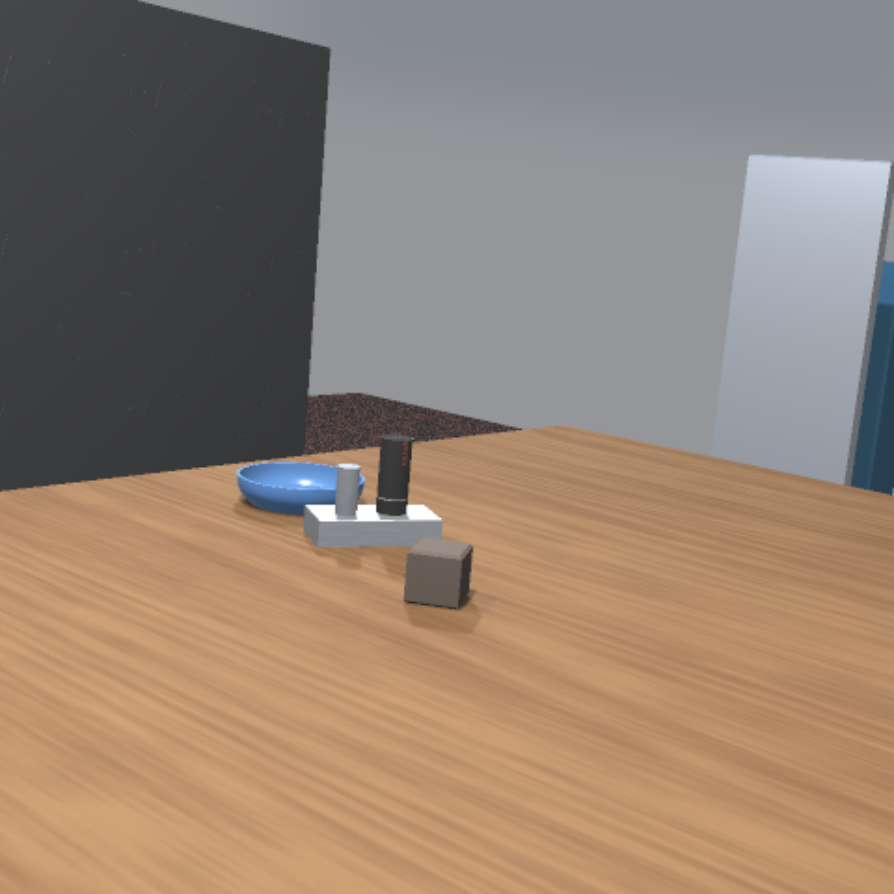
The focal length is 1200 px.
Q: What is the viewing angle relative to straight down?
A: 79 degrees
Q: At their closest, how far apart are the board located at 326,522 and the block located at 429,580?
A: 6.7 cm
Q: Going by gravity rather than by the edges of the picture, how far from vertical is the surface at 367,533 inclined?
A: 0 degrees
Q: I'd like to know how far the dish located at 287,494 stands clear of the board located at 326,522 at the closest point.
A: 2.2 cm
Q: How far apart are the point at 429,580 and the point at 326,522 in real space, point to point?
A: 9.6 cm
